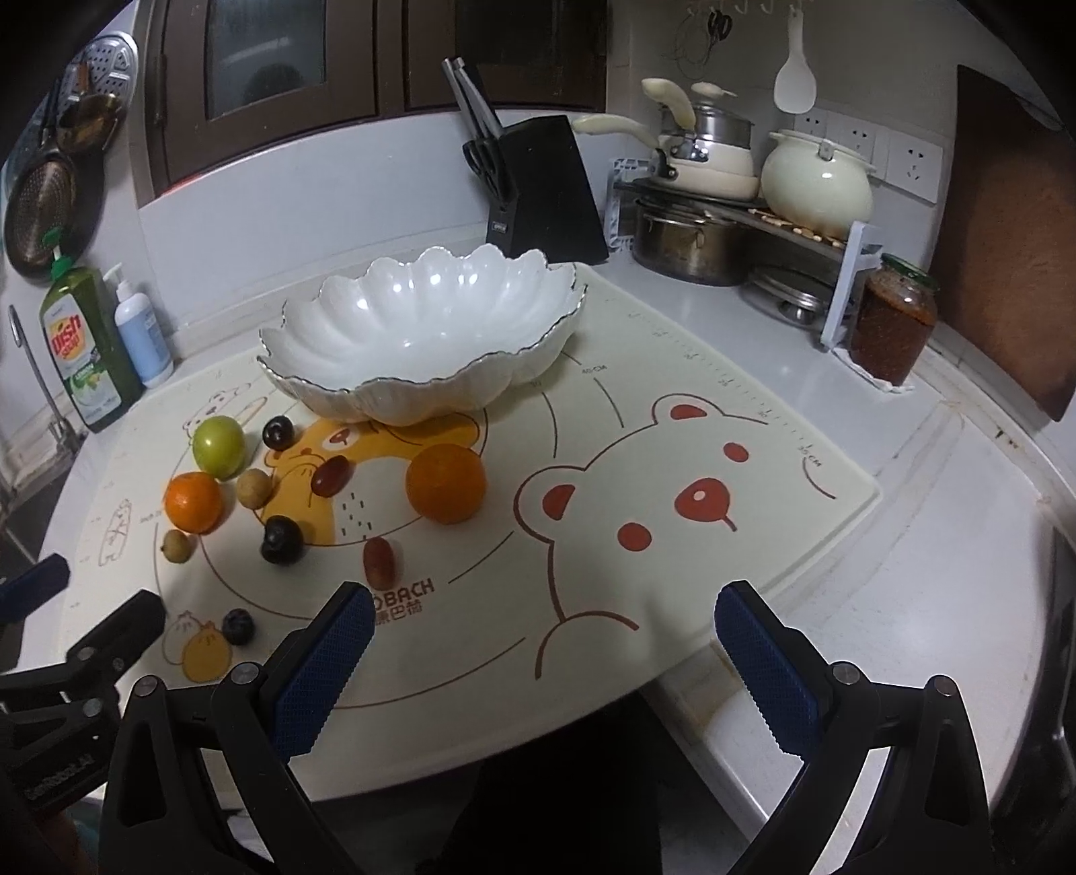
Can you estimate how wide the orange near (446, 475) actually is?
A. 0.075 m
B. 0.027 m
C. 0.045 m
C. 0.045 m

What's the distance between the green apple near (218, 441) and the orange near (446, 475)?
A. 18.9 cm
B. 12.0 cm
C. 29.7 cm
A. 18.9 cm

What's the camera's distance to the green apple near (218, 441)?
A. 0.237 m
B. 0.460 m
A. 0.237 m

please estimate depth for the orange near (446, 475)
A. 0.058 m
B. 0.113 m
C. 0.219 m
C. 0.219 m

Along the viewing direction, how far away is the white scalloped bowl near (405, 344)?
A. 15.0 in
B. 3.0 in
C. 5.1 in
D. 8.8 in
A. 15.0 in

